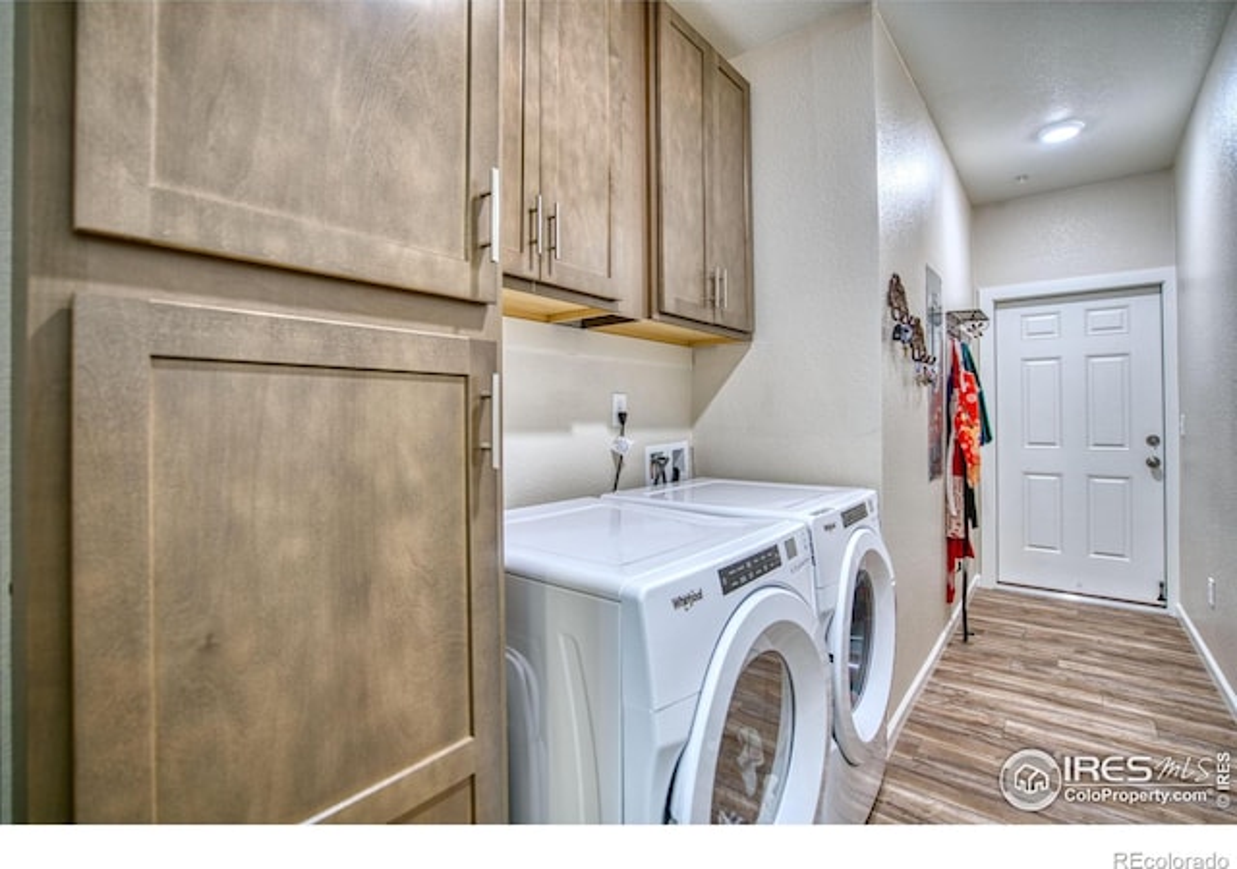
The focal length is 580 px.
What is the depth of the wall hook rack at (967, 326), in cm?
311.7
